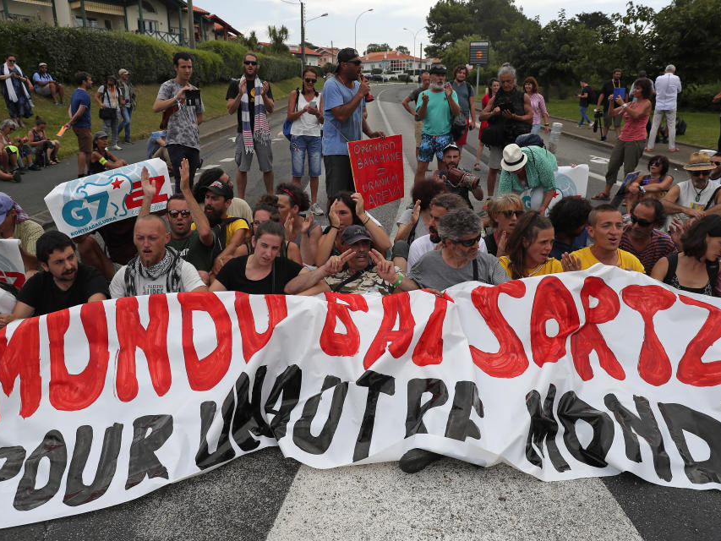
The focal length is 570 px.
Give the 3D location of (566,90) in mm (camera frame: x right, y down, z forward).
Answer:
(13912, -12114, 38530)

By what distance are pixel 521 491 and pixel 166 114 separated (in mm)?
6738

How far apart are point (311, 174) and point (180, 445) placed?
592 centimetres

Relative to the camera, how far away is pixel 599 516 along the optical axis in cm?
275

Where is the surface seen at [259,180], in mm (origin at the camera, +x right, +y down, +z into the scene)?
(-1982, -1760, 11184)

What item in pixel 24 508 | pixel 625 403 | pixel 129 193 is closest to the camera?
pixel 24 508

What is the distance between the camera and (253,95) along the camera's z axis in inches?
318

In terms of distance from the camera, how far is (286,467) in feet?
10.4

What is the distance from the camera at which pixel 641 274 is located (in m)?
3.85

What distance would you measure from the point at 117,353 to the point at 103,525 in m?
1.11

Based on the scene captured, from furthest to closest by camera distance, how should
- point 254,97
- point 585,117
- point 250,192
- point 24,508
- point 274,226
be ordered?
point 585,117 → point 250,192 → point 254,97 → point 274,226 → point 24,508

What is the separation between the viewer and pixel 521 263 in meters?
4.32

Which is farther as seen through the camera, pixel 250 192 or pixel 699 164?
pixel 250 192

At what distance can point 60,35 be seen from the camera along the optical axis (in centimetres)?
2032

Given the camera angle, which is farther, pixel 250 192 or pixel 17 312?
pixel 250 192

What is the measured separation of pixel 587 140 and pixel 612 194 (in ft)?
29.3

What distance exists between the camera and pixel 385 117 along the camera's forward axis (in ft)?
89.6

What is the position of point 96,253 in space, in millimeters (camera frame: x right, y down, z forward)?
(-2448, -161, 5314)

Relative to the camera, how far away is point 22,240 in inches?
198

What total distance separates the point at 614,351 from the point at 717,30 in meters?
25.3

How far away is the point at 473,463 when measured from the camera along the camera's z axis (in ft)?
9.95

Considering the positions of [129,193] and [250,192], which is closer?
[129,193]

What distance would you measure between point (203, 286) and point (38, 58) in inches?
779
